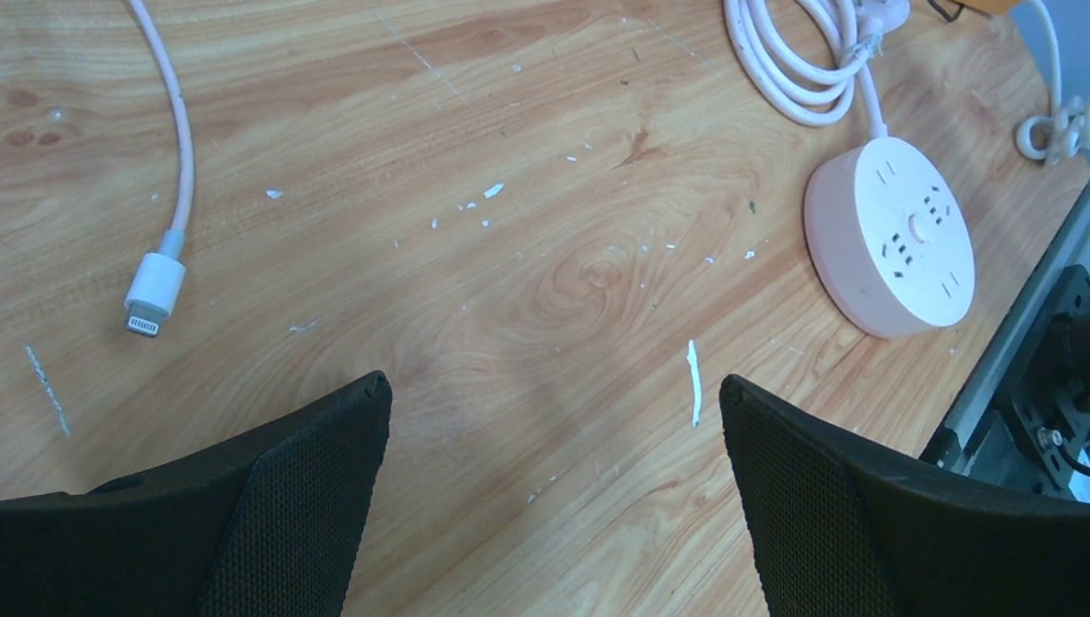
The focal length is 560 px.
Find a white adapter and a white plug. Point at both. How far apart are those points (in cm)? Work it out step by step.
White adapter: pixel (887, 232), depth ≈ 26.0 cm
White plug: pixel (161, 273), depth ≈ 12.7 cm
Difference across the image ≈ 25.0 cm
Depth difference = 26.0 - 12.7 = 13.3 cm
Straight-line distance = √(difference across the image² + depth difference²) = √(25.0² + 13.3²) = 28.3 cm
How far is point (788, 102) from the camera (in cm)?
28.6
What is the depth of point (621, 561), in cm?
18.6
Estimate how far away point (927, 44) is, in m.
0.40
